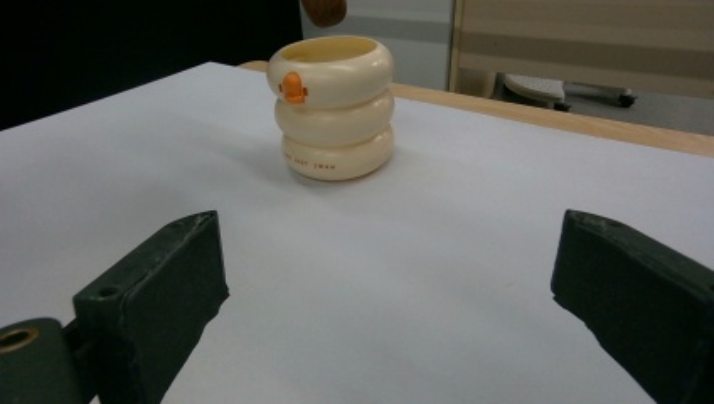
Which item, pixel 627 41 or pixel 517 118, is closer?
pixel 517 118

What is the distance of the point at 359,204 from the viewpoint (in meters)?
0.29

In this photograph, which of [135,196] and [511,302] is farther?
[135,196]

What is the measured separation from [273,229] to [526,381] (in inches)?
7.28

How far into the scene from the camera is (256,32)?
131.9 cm

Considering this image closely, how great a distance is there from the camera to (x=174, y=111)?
47.3cm

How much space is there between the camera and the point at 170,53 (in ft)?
3.45

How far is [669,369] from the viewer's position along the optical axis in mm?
64

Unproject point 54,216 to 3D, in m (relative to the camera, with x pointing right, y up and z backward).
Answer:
(-0.251, -0.012, -0.302)

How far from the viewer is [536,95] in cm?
176.1

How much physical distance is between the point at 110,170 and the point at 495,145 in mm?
377

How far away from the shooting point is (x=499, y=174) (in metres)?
0.31

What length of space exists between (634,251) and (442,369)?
131mm

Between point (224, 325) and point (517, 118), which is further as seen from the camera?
point (517, 118)

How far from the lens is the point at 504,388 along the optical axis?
169 millimetres

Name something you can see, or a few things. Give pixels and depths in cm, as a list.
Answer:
- cup (332, 105): 26.9 cm

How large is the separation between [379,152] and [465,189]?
0.253 ft

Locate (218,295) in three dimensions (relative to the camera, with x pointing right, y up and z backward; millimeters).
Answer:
(-33, -23, -88)
